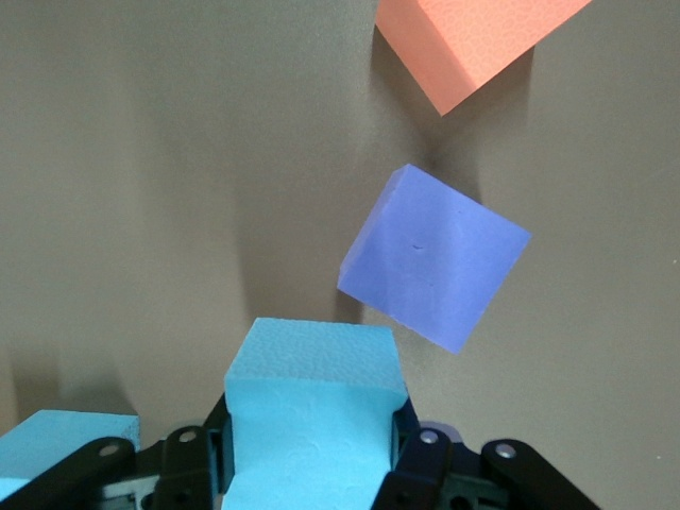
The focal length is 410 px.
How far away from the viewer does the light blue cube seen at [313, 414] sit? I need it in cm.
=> The light blue cube seen at [313, 414] sits about 13.1 centimetres away.
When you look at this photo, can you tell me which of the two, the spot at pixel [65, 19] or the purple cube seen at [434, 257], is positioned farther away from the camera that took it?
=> The spot at pixel [65, 19] is further away.
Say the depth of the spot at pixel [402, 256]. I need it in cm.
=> 17.2 centimetres or so.
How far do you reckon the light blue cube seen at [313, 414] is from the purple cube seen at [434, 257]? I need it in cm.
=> About 8.1 centimetres apart.
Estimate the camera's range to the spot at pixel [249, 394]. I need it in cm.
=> About 12.9 centimetres from the camera.
